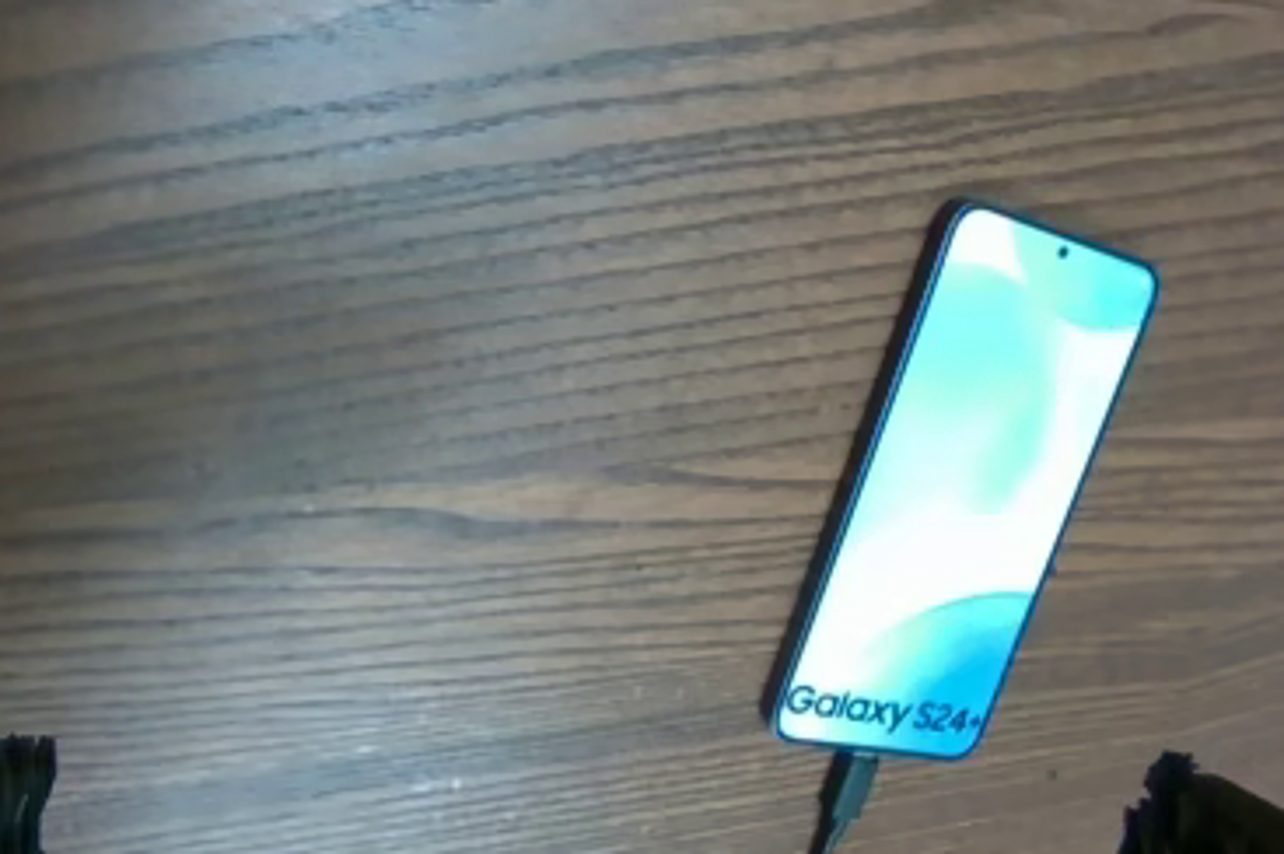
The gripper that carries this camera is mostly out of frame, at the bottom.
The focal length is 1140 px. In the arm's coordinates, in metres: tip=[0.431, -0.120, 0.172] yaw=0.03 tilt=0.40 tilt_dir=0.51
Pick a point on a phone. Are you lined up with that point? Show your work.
Phone: pixel (1033, 306)
Going straight down, the gripper lands at: (331, 363)
Offset right in the picture: about 0.186 m
Offset up in the picture: about 0.005 m
Picture right, in the arm's axes = (cos(yaw), sin(yaw)) = (cos(0.03), sin(0.03)) = (1.000, 0.030)
Picture up, in the arm's axes = (-sin(yaw), cos(yaw)) = (-0.030, 1.000)
Move = offset right * picture right + offset up * picture up = 0.186 * (1.000, 0.030) + 0.005 * (-0.030, 1.000) = (0.186, 0.011) m
New position = tip + move = (0.431, -0.120) + (0.186, 0.011) = (0.617, -0.109) m
Length of the move = sqrt(0.186^2 + 0.011^2) = 0.186 m
Lined up (within 0.02 m)? 0.186 >= 0.02, so no
